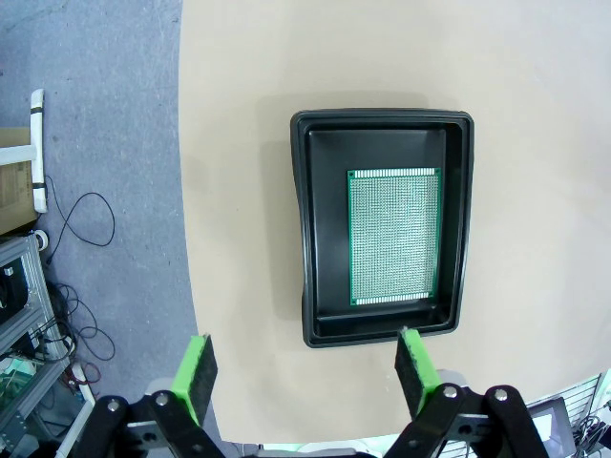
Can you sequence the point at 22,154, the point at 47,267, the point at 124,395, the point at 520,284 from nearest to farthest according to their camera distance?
the point at 520,284
the point at 22,154
the point at 47,267
the point at 124,395

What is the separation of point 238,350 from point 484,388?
0.294 m

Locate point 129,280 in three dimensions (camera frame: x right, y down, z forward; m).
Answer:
(-0.679, 0.179, 1.202)

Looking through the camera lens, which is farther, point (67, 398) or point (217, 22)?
point (67, 398)

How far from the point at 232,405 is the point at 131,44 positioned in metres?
1.168

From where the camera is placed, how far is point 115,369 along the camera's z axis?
4.345 feet

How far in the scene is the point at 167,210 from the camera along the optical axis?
3.728 feet

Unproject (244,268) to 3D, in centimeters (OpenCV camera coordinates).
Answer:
(-5.2, 3.0, 28.8)

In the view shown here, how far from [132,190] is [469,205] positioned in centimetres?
113.9

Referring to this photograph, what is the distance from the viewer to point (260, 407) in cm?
33.3

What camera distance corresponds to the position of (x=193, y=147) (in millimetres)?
257

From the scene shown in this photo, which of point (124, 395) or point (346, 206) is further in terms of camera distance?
point (124, 395)

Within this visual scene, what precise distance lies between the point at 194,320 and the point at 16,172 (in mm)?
905

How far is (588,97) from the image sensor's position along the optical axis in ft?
0.853

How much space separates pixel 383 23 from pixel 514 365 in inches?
15.65

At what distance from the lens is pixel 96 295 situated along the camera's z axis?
1.214 meters

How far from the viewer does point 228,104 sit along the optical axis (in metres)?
0.250

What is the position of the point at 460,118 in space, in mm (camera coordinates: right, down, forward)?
(115, -85, 230)

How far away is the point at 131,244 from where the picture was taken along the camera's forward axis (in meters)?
1.163

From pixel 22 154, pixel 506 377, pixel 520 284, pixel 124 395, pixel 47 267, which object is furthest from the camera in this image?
pixel 124 395

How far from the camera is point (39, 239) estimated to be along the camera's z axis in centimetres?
108.2

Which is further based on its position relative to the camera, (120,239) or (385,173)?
(120,239)

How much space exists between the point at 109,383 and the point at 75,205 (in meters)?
0.855
